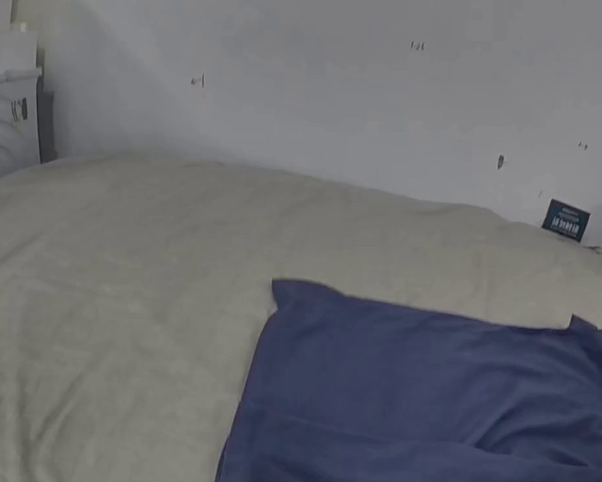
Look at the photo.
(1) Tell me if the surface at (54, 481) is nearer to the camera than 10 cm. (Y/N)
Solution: N.
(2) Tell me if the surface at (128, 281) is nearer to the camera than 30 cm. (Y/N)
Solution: N.
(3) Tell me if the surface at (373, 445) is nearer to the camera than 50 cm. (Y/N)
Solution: Y.
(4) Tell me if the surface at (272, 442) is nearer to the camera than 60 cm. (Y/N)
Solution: Y.
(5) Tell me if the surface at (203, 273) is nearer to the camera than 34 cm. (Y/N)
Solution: N.
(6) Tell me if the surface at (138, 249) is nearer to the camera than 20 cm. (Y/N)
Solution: N.
